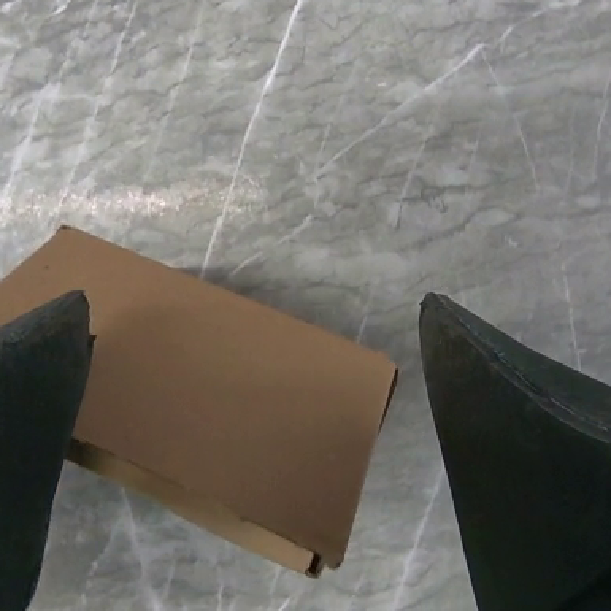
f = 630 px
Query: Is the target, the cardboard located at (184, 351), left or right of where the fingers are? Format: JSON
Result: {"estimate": "left"}
